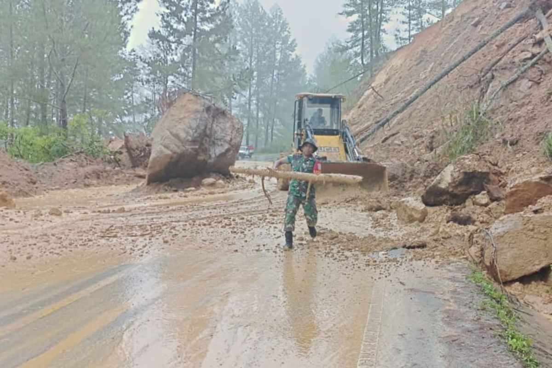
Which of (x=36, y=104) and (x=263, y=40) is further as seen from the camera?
(x=263, y=40)

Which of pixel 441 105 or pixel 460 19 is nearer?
pixel 441 105

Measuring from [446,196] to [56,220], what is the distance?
25.2 feet

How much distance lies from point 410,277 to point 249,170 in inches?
140

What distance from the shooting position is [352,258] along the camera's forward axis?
7.05 m

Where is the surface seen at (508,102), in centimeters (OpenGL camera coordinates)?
(616, 215, -1285)

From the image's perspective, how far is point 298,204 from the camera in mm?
7922

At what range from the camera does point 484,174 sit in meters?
9.16

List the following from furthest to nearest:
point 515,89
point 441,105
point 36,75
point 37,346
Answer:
1. point 36,75
2. point 441,105
3. point 515,89
4. point 37,346

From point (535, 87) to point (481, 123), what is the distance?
81.1 inches

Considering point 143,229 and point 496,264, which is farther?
point 143,229

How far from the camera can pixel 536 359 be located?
3680mm

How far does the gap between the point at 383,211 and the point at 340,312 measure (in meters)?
6.00

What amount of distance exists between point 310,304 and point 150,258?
9.23 ft

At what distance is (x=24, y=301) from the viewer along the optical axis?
5023 millimetres

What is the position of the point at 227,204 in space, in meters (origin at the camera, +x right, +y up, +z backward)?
(-1.27, -0.54, -12.62)

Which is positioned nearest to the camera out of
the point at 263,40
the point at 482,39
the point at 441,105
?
the point at 441,105

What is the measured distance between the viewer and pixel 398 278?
598 centimetres

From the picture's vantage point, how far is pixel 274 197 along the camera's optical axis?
14.2 meters

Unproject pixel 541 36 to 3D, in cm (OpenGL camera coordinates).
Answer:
(769, 427, -1406)

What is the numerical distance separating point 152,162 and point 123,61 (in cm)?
1824

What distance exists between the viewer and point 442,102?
17.7 meters

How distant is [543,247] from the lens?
5.76m
